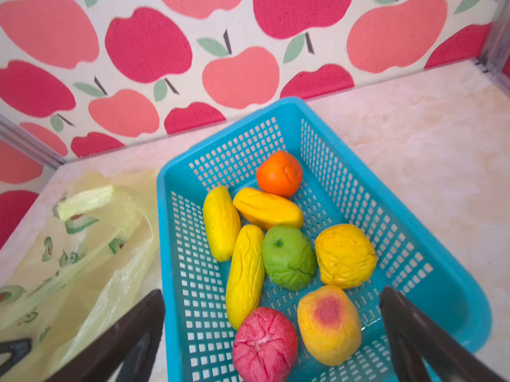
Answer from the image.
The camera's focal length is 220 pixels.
- To pick up the fruit at column 290, row 258, how wide is it across? Answer in a sentence.
- The breadth of the fruit at column 290, row 258 is about 0.063 meters.
- Along the viewing direction, how far away is the fruit at column 290, row 258? Answer in a sentence.
- The estimated depth of the fruit at column 290, row 258 from the camera is 0.262 meters.
